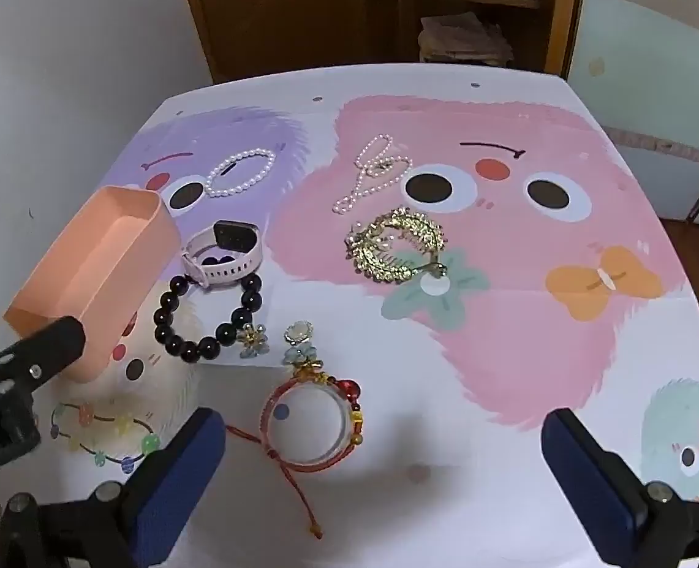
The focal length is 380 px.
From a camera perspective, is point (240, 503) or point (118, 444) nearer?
point (240, 503)

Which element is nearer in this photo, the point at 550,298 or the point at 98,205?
the point at 550,298

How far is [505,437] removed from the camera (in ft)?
0.627

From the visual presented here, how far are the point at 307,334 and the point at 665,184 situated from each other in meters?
1.400

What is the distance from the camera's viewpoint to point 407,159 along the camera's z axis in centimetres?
34.3

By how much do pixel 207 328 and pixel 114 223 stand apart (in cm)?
20.9

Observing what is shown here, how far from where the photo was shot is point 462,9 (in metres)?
1.129

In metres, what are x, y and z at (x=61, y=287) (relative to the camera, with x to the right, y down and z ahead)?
(-0.302, 0.000, 0.306)

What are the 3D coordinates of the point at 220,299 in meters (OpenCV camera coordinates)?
(-0.100, 0.011, 0.276)

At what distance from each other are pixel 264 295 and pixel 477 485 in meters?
0.193

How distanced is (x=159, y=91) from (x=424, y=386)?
55.37 inches

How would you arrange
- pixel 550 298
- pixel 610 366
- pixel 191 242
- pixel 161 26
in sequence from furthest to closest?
pixel 161 26 > pixel 191 242 > pixel 550 298 > pixel 610 366

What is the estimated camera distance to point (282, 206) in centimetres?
32.8

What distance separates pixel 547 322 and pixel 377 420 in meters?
0.133

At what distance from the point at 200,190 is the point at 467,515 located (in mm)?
370

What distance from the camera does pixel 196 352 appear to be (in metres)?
0.242

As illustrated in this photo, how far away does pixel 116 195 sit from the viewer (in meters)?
0.333

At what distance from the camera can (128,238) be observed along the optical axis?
1.101 ft

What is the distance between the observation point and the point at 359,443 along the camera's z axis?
7.94 inches

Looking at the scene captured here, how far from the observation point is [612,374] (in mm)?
199

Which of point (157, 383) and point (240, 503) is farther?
point (157, 383)

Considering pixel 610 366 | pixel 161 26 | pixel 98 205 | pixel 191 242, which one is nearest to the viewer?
pixel 610 366

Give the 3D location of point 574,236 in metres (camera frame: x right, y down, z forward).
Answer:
(0.186, -0.041, 0.269)
